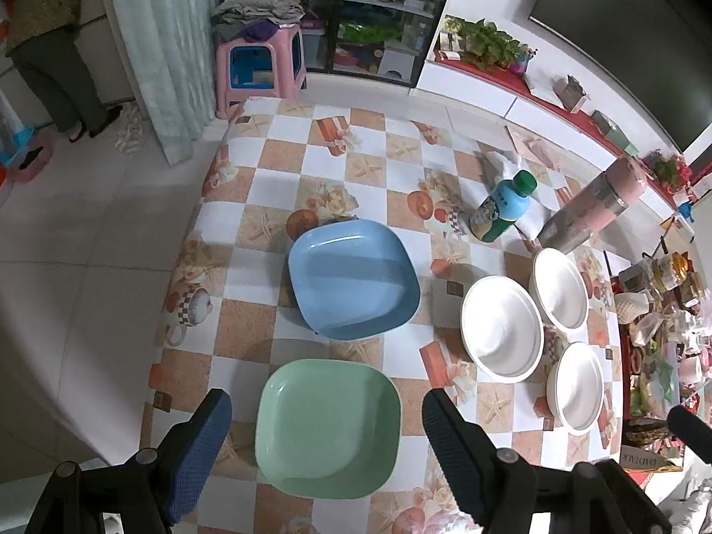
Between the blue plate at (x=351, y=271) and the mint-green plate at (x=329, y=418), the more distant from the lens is the blue plate.
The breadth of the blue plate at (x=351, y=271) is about 14.2 cm.
